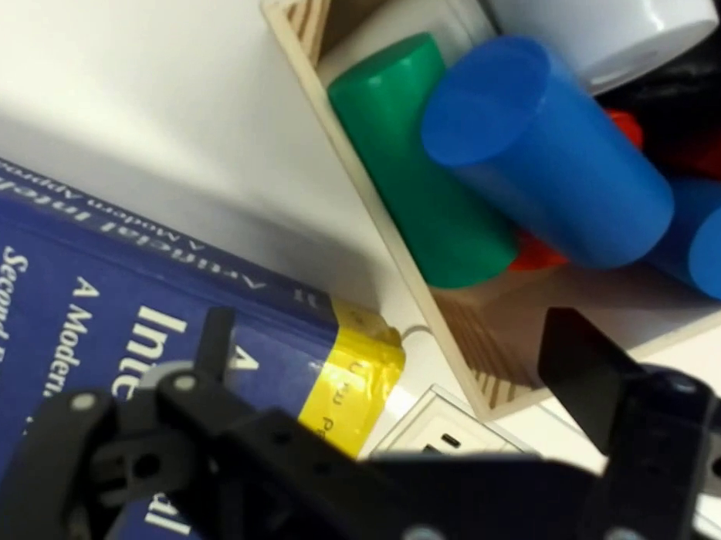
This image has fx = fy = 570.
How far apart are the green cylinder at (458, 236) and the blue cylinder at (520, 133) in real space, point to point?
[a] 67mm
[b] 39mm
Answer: [b]
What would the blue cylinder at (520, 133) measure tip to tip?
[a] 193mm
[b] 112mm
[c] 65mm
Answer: [c]
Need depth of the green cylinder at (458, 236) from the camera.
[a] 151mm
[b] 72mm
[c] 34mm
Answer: [a]
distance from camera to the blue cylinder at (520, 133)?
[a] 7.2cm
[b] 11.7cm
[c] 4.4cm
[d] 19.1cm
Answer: [b]
